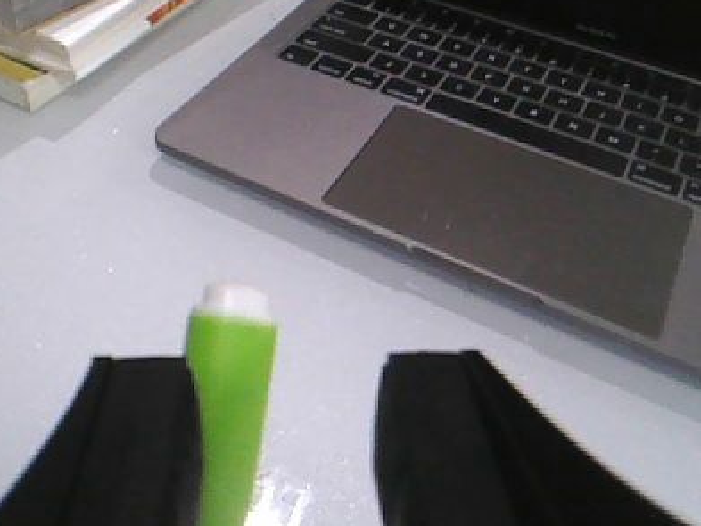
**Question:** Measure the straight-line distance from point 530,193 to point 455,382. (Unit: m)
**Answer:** 0.286 metres

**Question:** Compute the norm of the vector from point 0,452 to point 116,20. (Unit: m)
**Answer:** 0.216 metres

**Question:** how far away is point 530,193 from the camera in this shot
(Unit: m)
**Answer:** 0.385 metres

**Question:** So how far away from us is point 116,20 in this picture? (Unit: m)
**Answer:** 0.401 metres

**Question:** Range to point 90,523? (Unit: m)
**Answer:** 0.082 metres

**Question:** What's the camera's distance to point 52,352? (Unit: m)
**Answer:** 0.302 metres

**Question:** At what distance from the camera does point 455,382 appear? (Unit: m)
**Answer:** 0.110 metres

